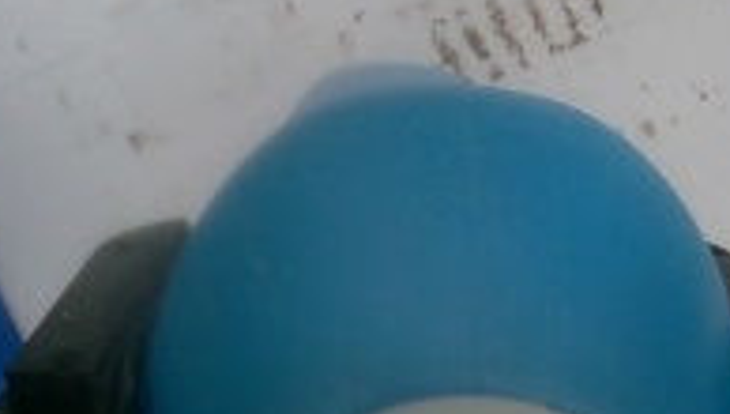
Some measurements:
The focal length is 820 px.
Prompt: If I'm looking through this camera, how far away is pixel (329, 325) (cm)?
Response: 7.2 centimetres.

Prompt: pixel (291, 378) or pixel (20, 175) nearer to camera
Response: Pixel (291, 378).

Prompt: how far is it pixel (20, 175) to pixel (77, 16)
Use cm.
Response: 6.7 centimetres.

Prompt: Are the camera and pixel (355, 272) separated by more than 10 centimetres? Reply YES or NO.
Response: NO.

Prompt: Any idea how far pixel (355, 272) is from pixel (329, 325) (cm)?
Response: 0.5 centimetres.

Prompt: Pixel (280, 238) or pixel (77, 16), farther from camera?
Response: Pixel (77, 16).

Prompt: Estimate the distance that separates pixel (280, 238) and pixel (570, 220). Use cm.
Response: 2.8 centimetres.

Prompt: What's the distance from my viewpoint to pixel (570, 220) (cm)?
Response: 7.9 centimetres.

